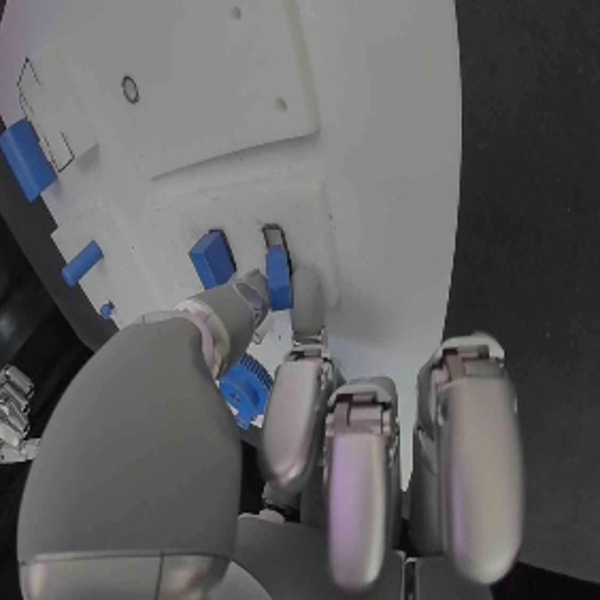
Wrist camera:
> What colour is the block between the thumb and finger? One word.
Blue
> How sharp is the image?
Somewhat soft and grainy
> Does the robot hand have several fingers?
Yes, it has several fingers.
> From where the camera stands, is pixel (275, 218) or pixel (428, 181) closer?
Pixel (428, 181)
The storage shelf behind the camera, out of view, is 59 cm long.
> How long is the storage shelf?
59 cm
